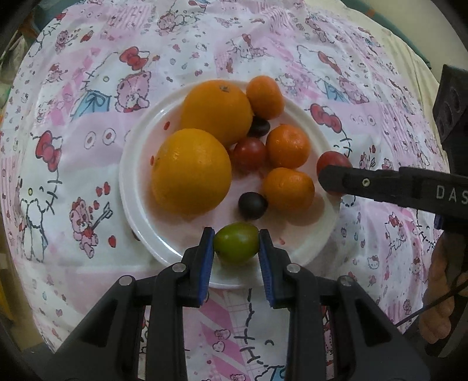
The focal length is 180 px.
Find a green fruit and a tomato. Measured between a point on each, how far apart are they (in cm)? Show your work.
Green fruit: at (236, 243), depth ~ 10.7 cm
Tomato: at (249, 152), depth ~ 15.0 cm
Gap across the image ~ 6.5 cm
Depth gap = 15.0 - 10.7 = 4.3 cm
Total distance = sqrt(gap across the image**2 + depth gap**2) = sqrt(6.5**2 + 4.3**2) = 7.8 cm
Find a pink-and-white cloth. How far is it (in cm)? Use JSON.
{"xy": [106, 60], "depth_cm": 15.6}
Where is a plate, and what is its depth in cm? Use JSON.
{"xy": [166, 234], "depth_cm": 12.4}
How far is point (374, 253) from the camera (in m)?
0.16
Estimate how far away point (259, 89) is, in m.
0.14
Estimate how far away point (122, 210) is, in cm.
12.7
